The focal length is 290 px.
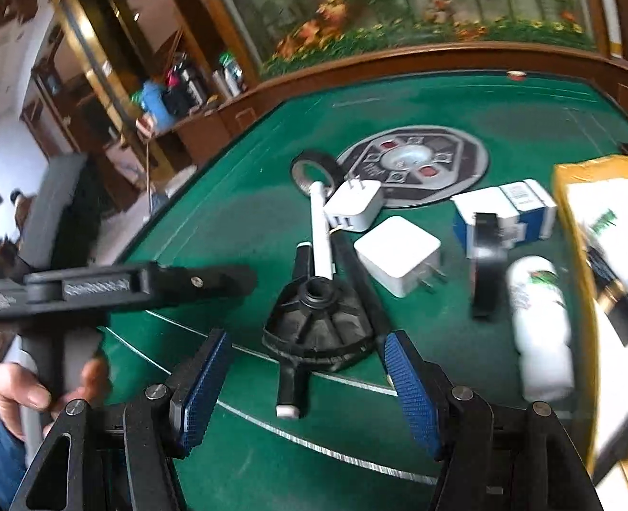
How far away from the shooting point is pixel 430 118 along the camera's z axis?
38.4cm

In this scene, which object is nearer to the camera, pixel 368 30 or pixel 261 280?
pixel 261 280

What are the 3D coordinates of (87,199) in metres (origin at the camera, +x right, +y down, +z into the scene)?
(-0.151, -0.039, 0.152)

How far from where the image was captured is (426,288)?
0.639 ft

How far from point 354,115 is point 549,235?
399mm

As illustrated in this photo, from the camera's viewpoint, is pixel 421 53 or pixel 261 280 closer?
pixel 261 280

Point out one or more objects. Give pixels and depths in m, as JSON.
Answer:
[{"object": "white pen", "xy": [323, 233], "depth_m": 0.253}, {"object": "black ribbed disc", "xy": [316, 329], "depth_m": 0.175}, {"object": "green worktop", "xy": [263, 477], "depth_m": 0.139}]

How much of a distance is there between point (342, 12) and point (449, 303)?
137.4 centimetres

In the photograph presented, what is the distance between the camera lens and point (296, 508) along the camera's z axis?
120 mm

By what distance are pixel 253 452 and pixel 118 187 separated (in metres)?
3.65

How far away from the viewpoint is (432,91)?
468mm

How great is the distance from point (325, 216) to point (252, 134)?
443 mm

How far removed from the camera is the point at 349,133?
0.43 meters

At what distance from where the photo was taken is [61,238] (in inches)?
4.93

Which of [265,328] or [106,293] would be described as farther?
[265,328]

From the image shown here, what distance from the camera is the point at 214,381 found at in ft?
0.30

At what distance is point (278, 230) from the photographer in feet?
1.01

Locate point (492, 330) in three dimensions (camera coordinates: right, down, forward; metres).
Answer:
(0.111, 0.045, 0.155)
